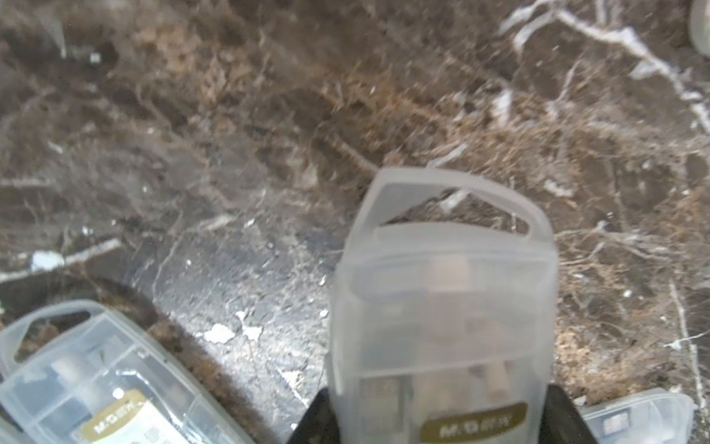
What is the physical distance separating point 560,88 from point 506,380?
5.38 inches

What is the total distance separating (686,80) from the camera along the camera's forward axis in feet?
0.544

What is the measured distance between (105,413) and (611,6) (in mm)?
252

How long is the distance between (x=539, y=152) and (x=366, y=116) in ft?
0.262

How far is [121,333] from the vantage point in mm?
165

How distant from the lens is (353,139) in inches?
6.54

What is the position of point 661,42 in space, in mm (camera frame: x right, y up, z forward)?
(146, 80, 161)

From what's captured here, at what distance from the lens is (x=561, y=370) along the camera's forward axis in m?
0.196

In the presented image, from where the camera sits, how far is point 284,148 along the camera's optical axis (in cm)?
16.6

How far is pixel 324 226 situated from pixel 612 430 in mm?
171

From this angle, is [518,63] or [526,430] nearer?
[526,430]

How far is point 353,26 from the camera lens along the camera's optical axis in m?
0.156

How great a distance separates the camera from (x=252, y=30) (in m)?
0.156

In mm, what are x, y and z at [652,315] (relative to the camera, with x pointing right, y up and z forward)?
(158, -48, 193)

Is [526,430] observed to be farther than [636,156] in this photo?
No

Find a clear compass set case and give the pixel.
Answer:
(443, 351)

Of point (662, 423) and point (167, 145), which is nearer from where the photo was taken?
point (167, 145)

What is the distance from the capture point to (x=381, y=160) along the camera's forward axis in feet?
0.552
